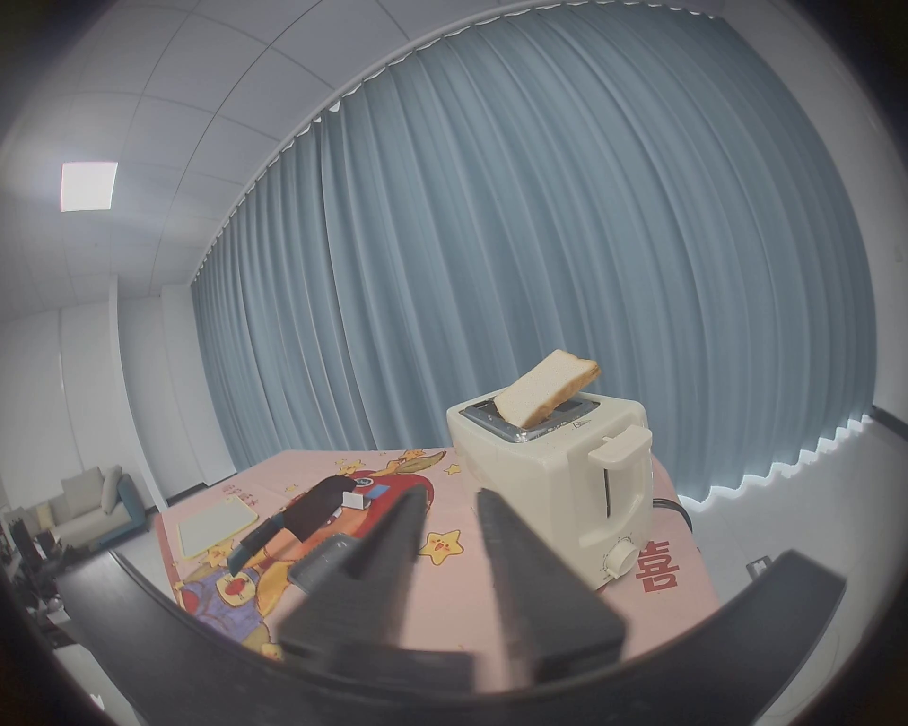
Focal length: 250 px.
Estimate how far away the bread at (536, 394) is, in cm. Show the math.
True span ≈ 9.4 cm
Opposite edges: (504, 420), (582, 359)
Apparent span = √((582 - 504)² + (420 - 359)²) = 99 px
Distance from the camera = focal length · true span / apparent span = 250 · 9.4 / 99 = 23.7 cm
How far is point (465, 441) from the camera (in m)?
0.255
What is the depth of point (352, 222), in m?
1.180
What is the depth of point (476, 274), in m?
0.981
